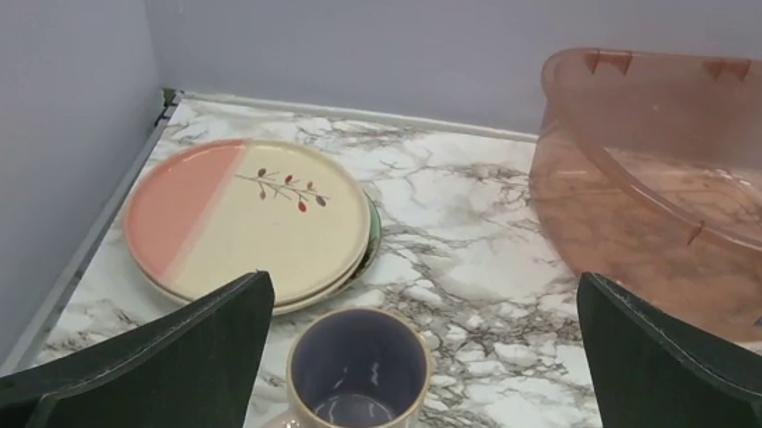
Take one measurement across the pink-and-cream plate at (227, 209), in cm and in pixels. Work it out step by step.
Actual span ≈ 20.7 cm
Opposite edges: (126, 212), (367, 233)
Span in the image = √((367 − 126)² + (233 − 212)²) = 242 px
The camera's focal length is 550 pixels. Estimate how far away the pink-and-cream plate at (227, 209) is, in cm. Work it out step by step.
Depth = focal length × actual span ÷ span in the image = 550 × 20.7 ÷ 242 = 47.0 cm
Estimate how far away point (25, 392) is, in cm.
7.3
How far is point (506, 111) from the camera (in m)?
0.745
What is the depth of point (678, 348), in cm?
9.1
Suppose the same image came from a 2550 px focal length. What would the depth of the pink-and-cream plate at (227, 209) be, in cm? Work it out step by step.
Depth = focal length × actual span ÷ span in the image = 2550 × 20.7 ÷ 242 = 218.1 cm
